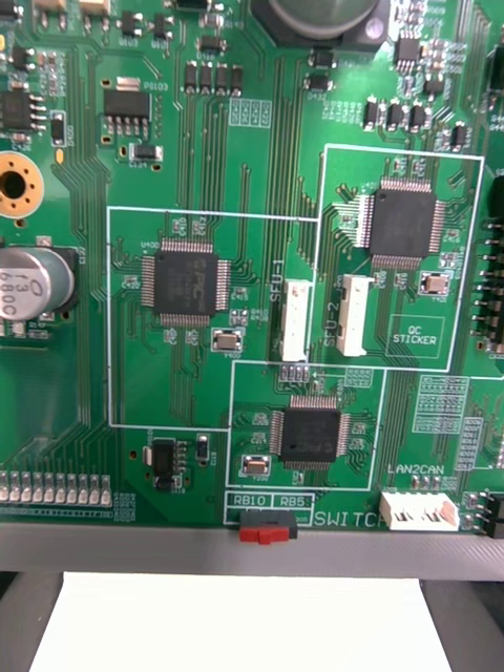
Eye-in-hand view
point-to-point distance the capacitor at pixel [36, 278]–the white socket at pixel [419, 511]: 2.9 in.
estimated 3D distance, the board at pixel [169, 211] to the red switch at pixel [268, 532]: 2.2 in.
max dimension of the white socket: 0.5 in.
camera-to-red switch distance: 2.8 in.
